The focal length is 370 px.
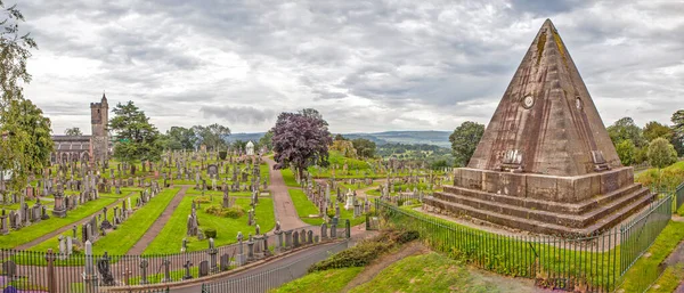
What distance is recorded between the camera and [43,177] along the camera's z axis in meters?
32.9

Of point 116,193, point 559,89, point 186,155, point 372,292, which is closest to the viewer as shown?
point 372,292

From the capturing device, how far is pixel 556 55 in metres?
14.5

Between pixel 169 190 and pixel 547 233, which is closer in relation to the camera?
pixel 547 233

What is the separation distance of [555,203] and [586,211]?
35.8 inches

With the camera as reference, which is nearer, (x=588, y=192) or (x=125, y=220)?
(x=588, y=192)

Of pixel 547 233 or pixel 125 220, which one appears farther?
pixel 125 220

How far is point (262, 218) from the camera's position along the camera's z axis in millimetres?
23500

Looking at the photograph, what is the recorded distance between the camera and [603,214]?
12375mm

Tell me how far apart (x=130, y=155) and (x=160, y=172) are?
3.64 meters

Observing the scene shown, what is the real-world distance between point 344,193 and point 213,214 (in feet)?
38.8

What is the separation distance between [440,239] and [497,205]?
3249mm

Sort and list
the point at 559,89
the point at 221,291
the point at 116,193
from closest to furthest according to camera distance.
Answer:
the point at 221,291, the point at 559,89, the point at 116,193

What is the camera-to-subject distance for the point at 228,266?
14352 millimetres

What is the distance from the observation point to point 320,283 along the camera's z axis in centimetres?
1097

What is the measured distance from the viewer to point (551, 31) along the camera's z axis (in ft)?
49.3

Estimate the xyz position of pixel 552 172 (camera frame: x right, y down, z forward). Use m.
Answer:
(7.26, 0.91, 12.89)

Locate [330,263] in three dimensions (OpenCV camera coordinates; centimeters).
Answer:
(-39, 386, 1228)

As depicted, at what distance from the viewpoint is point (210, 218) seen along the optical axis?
22453 mm

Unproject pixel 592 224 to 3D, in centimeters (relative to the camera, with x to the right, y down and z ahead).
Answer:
(785, 243, 1170)

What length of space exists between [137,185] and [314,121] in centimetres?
1861

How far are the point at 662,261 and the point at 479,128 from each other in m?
47.3

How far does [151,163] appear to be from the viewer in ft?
156
